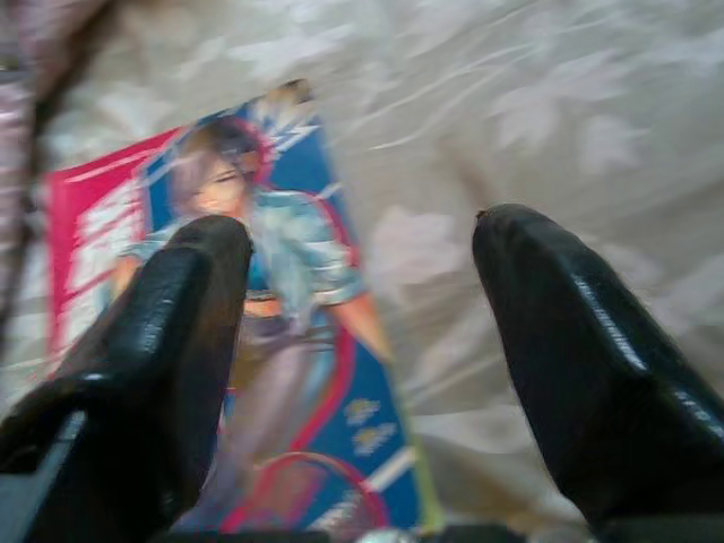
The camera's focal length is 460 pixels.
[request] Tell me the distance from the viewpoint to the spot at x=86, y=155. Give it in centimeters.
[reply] approximately 25 centimeters
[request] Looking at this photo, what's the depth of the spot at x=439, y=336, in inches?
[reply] approximately 7 inches
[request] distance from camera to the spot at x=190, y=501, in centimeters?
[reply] approximately 7 centimeters
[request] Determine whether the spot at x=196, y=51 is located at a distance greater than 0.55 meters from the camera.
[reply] no
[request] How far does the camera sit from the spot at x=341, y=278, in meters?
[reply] approximately 0.20 meters
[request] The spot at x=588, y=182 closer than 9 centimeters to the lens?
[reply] no
